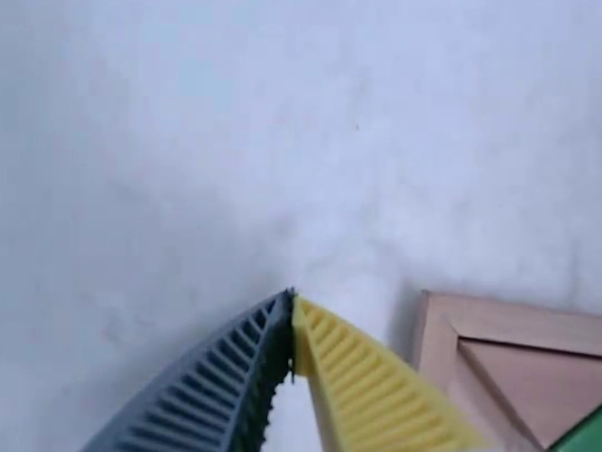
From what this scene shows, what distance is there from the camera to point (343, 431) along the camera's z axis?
0.089 metres

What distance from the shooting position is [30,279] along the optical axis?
0.121 meters

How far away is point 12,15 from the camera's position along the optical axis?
119mm

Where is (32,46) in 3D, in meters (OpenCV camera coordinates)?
(-0.063, -0.042, 0.119)

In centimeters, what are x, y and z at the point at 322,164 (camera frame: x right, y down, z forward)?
(0.5, -1.5, 12.3)

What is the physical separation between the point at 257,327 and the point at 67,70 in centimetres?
7.5

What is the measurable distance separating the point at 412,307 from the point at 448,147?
0.041 meters

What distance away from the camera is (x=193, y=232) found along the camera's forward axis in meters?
0.122

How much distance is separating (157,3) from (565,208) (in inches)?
4.38

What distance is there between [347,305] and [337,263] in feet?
0.035

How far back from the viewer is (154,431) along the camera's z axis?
8.6cm

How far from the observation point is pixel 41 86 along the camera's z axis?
12.0 centimetres

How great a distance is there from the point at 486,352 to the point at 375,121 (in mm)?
61

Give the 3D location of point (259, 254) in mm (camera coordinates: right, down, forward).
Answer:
(-10, 7, 123)

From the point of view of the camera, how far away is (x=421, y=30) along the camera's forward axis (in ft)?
0.403

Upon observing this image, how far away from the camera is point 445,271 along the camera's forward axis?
125 mm

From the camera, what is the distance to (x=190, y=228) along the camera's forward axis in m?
0.122

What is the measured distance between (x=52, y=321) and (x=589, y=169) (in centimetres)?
13.6
